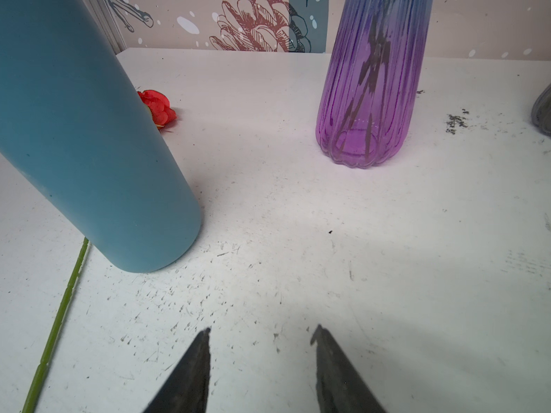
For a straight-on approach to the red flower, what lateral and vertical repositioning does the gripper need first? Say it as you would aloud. left seven inches, up two inches
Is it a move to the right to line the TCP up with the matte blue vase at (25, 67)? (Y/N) N
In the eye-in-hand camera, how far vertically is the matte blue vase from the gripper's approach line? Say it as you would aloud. up four inches
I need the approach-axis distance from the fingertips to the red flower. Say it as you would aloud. thirteen inches
